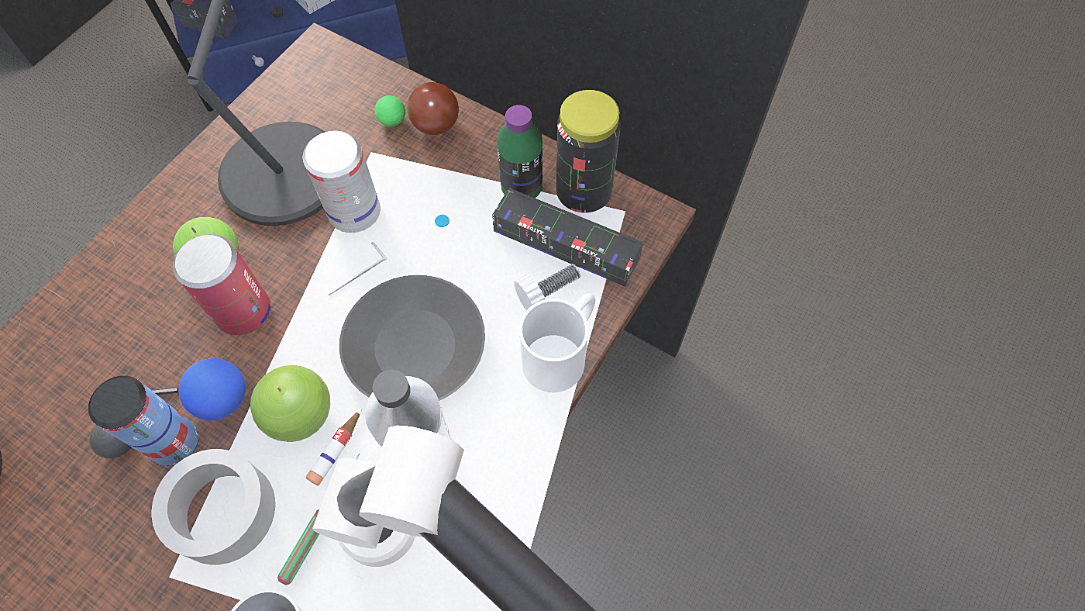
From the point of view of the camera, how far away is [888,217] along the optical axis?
196.3 centimetres

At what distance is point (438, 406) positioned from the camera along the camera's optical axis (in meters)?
0.722

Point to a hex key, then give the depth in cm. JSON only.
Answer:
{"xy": [363, 271], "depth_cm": 94.9}

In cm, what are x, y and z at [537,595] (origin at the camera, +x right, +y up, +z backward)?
(-0.4, -20.6, -55.9)

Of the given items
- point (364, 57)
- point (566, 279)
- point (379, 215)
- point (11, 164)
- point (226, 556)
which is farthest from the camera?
point (11, 164)

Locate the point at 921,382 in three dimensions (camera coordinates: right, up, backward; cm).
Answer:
(84.6, -17.2, -176.4)

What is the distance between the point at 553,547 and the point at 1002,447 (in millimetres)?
988

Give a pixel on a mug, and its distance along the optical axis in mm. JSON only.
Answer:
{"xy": [555, 340], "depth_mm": 907}

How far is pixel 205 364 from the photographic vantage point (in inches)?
32.77

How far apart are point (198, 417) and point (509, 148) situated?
0.451 meters

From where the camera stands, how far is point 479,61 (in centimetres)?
131.4

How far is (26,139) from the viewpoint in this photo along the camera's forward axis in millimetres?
2084

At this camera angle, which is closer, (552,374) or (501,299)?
(552,374)

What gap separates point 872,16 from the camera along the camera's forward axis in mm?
2275

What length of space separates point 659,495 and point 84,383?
44.09 inches

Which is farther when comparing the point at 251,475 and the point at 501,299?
the point at 501,299

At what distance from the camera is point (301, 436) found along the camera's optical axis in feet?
2.691

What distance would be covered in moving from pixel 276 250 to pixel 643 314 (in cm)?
92.4

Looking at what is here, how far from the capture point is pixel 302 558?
79.1 centimetres
